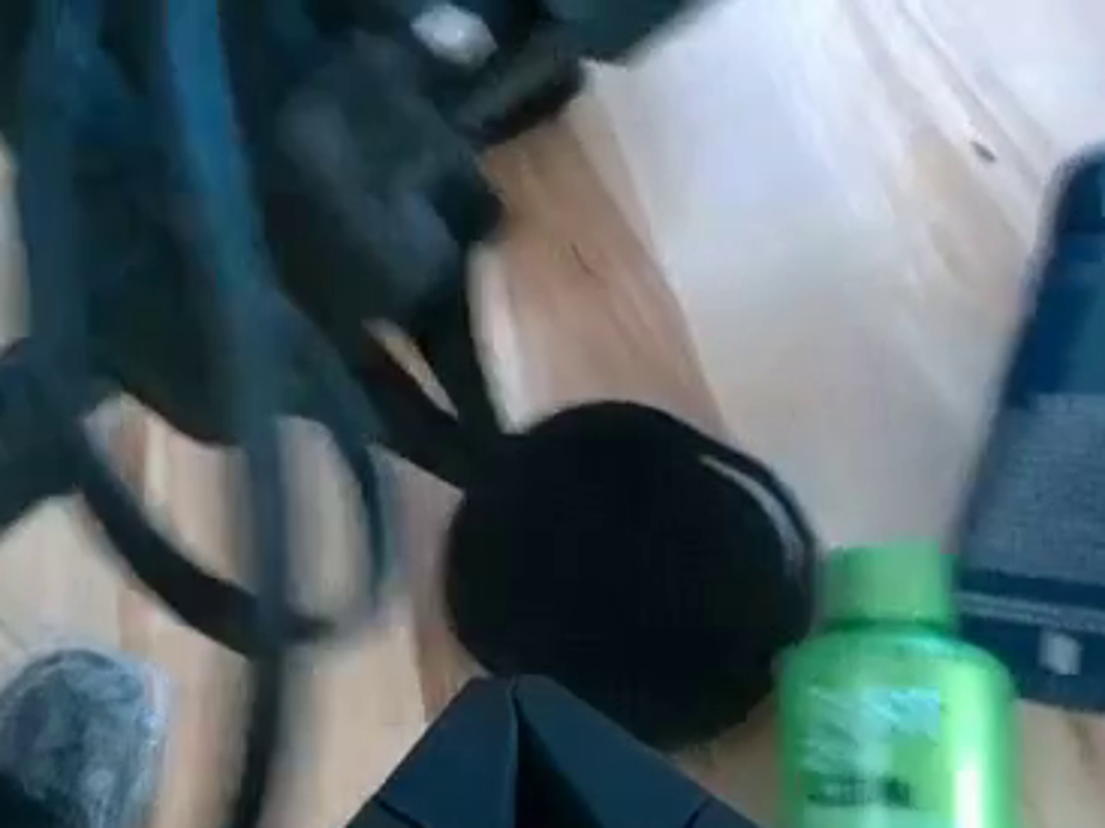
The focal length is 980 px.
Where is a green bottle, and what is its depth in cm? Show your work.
Pixel: (892, 724)
Edges: (779, 733), (1017, 726)
Apparent size = sqrt((1017 - 779)^2 + (733 - 726)^2) = 238 px
Actual size: about 3.8 cm
Depth = focal length * actual size / apparent size = 980 * 3.8 / 238 = 15.6 cm
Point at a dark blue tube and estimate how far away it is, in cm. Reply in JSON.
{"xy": [1103, 423], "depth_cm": 17.4}
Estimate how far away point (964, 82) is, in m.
0.229
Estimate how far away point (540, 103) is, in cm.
29.3
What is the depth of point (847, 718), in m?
0.163
